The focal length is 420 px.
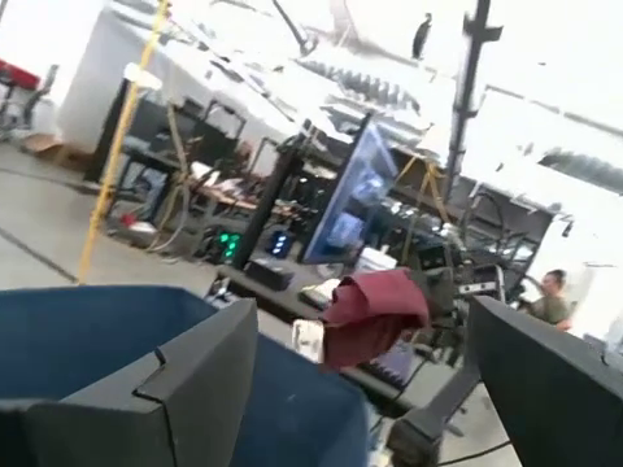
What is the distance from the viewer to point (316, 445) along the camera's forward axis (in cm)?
45.3

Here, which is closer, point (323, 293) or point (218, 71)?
point (323, 293)

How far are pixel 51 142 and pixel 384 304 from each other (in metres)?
6.205

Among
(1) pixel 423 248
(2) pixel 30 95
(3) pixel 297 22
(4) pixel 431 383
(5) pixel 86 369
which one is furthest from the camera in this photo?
(2) pixel 30 95

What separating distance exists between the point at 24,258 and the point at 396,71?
376.3cm

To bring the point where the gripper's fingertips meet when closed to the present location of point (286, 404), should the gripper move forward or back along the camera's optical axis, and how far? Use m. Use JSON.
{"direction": "forward", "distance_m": 0.359}

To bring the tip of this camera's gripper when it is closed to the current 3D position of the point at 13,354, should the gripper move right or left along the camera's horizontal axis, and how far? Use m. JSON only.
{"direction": "left", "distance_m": 0.257}

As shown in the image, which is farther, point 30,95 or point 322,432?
point 30,95

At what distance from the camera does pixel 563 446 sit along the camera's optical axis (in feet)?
0.228

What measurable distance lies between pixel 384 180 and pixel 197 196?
371.3 centimetres

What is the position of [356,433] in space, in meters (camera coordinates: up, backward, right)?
(-0.189, -0.393, 0.042)

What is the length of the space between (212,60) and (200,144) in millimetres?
1261

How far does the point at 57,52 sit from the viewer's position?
5242 mm

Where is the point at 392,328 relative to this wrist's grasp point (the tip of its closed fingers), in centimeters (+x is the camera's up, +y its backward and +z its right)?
(-9.3, -38.5, 8.3)

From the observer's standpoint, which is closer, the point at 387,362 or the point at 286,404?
the point at 286,404

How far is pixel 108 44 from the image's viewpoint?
17.771 feet

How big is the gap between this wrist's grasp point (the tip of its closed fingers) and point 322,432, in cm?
39.7

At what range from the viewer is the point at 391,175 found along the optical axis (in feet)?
5.196

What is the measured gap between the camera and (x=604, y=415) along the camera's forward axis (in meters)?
0.061

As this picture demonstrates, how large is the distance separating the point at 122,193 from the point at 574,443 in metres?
5.243

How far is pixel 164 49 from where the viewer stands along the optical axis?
5.303 metres

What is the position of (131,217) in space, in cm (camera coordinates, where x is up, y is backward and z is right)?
(17.9, -471.6, -199.9)

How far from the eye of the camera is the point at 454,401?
30.10 inches

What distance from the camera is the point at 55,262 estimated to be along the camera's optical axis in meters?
3.182

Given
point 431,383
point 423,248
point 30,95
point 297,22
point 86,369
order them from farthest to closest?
1. point 30,95
2. point 297,22
3. point 431,383
4. point 423,248
5. point 86,369

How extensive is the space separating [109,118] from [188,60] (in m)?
1.280

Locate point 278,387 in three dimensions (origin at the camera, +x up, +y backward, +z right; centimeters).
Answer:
(-17.4, -47.2, -3.7)
